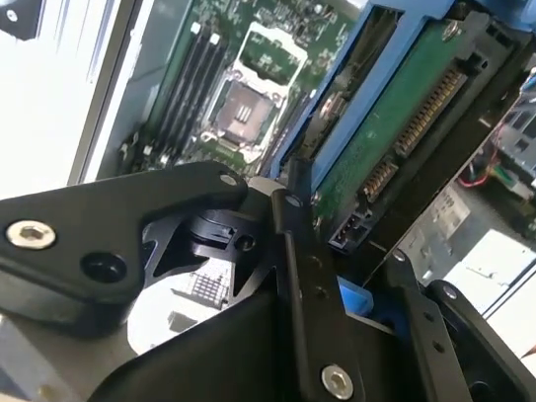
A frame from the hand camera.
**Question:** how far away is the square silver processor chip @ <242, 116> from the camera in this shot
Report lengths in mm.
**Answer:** Somewhere near 456 mm.

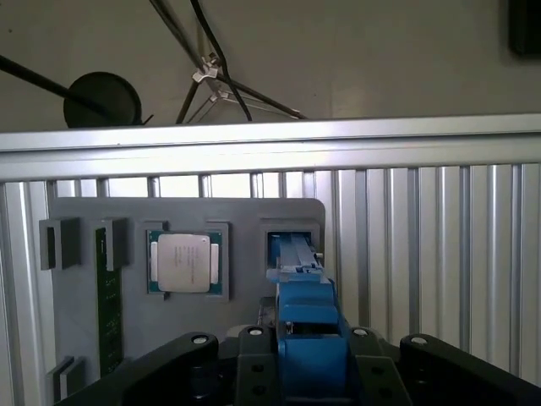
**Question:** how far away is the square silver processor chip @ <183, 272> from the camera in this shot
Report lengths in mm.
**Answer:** Somewhere near 243 mm.

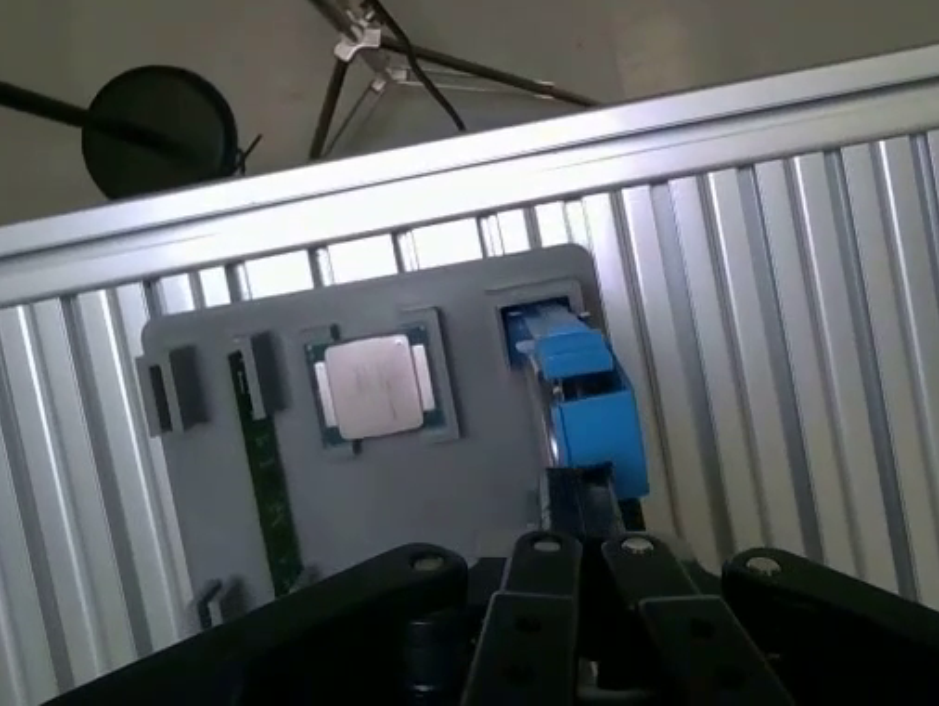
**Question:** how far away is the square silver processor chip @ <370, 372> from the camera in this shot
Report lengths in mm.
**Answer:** Somewhere near 321 mm.

